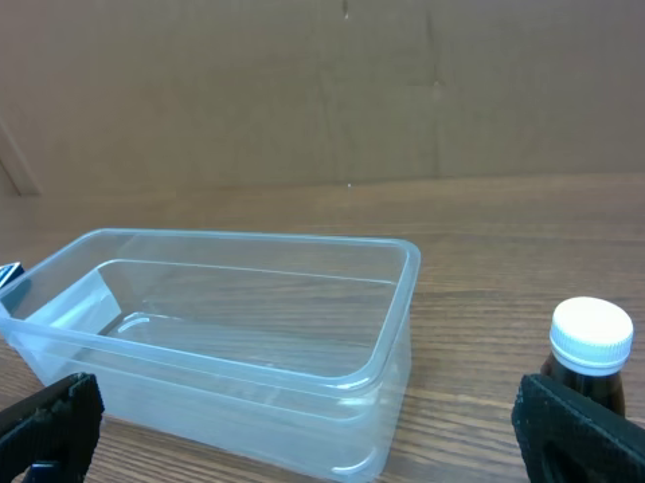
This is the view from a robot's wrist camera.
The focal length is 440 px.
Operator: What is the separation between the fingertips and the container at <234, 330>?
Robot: approx 32.1 centimeters
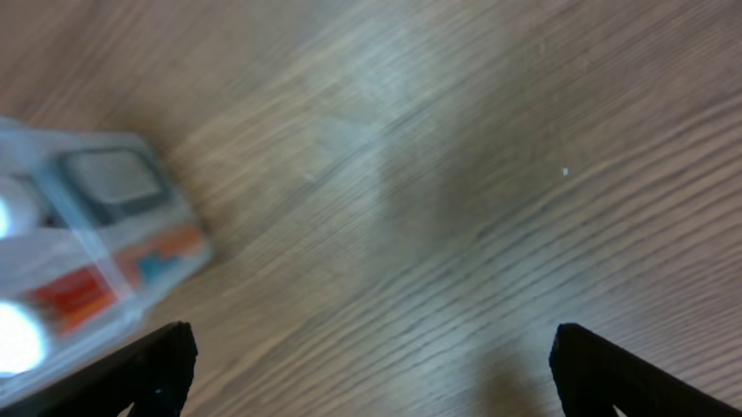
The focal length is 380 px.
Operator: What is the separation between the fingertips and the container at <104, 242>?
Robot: approx 18.5 centimeters
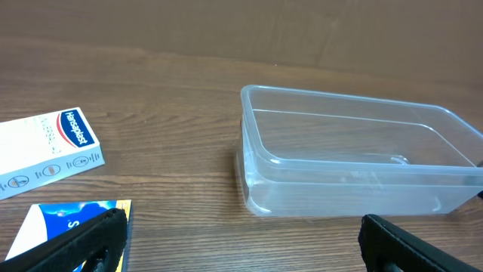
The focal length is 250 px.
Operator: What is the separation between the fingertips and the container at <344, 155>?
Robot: approx 33.8 centimeters
